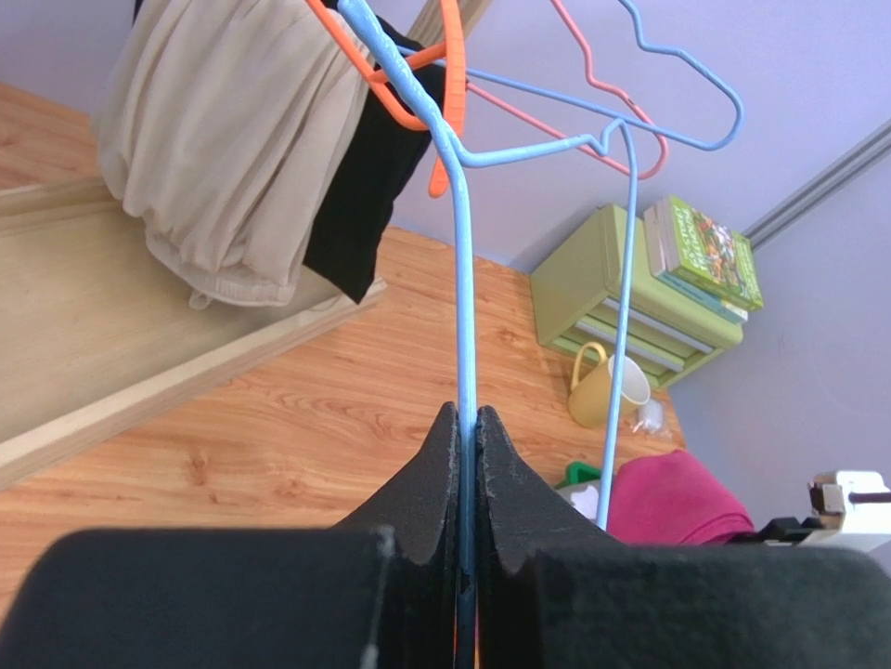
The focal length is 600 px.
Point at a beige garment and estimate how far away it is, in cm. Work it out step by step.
Location: (227, 114)
Endpoints: (106, 92), (331, 177)
Apparent size = √((331 - 106)² + (177 - 92)²) = 241 px
Actual size ≈ 19.4 cm
Depth = focal length · actual size / apparent size = 600 · 19.4 / 241 = 48.3 cm
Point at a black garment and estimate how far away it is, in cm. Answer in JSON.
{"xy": [388, 147], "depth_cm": 46.4}
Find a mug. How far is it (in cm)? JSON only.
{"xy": [590, 391], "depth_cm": 87.3}
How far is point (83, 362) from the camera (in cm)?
54.0
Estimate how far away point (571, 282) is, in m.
0.929
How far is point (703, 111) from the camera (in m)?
0.830
